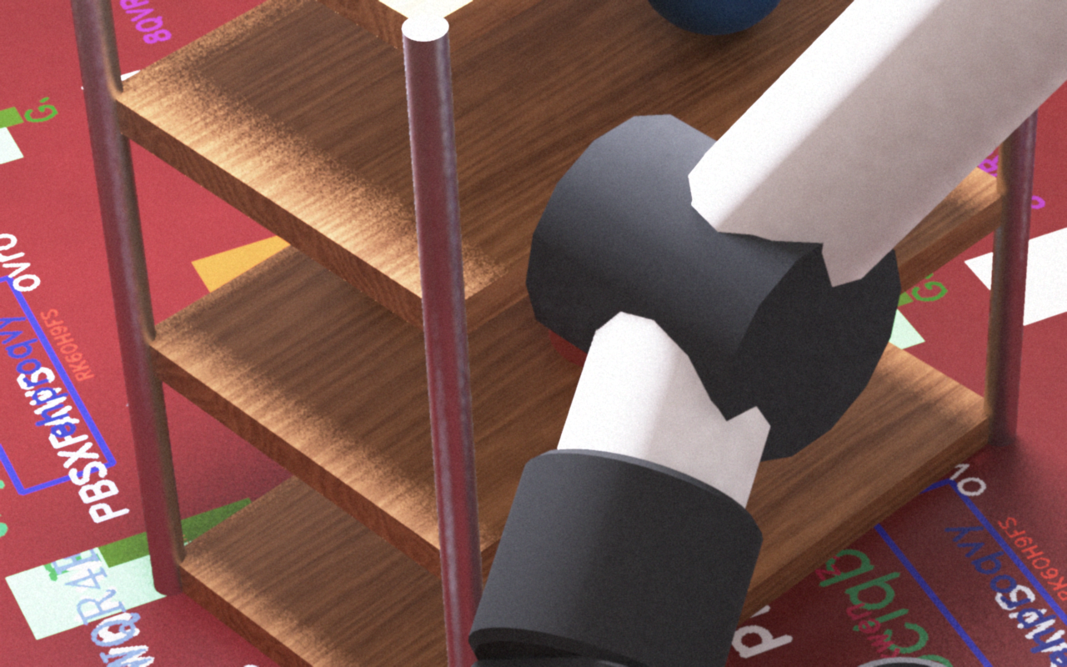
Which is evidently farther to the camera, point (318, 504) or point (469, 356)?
point (318, 504)

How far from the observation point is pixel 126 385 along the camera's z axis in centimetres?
156.6

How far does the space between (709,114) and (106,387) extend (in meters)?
0.432

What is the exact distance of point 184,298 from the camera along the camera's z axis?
1.804 m

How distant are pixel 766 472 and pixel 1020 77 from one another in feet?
2.165

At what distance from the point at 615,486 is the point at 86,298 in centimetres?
80.8

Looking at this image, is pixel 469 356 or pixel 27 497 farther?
pixel 27 497

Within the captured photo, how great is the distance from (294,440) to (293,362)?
5.0cm

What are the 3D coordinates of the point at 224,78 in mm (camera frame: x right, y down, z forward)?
(-126, -104, 1473)

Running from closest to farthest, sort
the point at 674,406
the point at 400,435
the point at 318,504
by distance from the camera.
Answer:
the point at 674,406, the point at 400,435, the point at 318,504

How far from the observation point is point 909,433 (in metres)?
1.683

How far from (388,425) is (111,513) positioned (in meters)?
0.232

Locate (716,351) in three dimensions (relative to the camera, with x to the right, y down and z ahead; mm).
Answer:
(53, 5, 1052)

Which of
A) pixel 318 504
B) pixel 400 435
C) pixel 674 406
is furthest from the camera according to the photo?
pixel 318 504

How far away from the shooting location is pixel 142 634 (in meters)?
1.623

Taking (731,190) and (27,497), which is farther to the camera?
(27,497)

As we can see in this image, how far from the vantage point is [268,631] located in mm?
1598

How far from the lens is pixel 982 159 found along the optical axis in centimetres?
105.1

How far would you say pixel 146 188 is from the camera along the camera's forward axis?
1.875 m

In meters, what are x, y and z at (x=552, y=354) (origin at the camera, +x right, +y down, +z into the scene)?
(0.008, 0.009, 1.534)

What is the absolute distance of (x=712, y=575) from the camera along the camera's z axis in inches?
41.06

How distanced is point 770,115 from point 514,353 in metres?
0.491

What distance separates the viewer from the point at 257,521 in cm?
165.3
